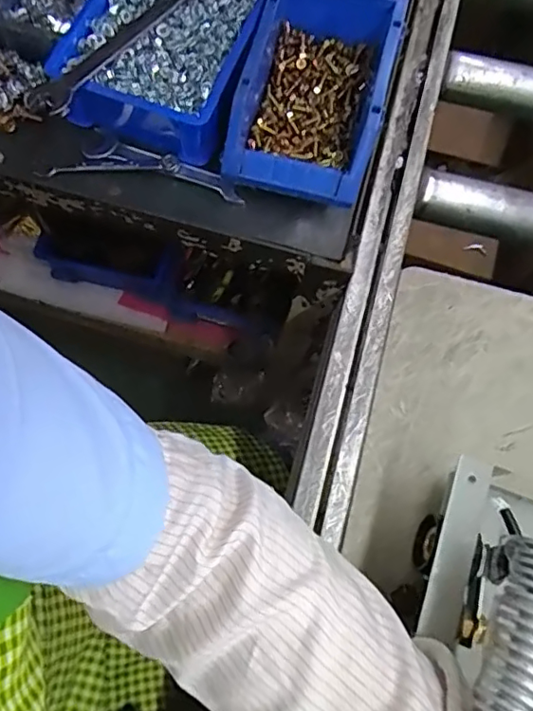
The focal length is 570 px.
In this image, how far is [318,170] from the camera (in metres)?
0.46

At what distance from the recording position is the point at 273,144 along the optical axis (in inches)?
18.92

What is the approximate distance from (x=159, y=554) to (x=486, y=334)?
331 mm

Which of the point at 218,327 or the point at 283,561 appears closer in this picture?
the point at 283,561

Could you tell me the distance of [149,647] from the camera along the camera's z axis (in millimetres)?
301

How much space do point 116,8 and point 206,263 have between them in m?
0.41

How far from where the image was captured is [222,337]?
2.776 feet

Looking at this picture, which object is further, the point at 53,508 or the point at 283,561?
the point at 283,561

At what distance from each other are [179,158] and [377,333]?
22.5cm

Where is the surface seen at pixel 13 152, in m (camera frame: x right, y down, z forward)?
(-0.228, -0.184, 0.486)

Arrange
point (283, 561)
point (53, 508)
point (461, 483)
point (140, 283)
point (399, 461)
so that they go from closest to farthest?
point (53, 508), point (283, 561), point (461, 483), point (399, 461), point (140, 283)

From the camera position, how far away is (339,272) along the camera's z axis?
18.79 inches

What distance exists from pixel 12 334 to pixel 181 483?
110mm

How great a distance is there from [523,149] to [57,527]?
108.2 cm

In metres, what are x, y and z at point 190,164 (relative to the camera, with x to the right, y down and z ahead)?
(-0.068, -0.169, 0.489)

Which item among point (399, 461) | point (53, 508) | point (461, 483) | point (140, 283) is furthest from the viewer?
point (140, 283)

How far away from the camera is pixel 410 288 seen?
0.49m

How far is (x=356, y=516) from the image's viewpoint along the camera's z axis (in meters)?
0.44

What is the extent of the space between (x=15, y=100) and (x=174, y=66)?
0.15m

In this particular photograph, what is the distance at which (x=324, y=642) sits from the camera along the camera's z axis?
0.927ft

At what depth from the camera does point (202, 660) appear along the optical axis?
289mm

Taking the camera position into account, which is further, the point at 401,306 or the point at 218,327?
the point at 218,327

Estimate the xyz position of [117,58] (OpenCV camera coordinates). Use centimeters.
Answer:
(-12.3, -24.6, 44.8)
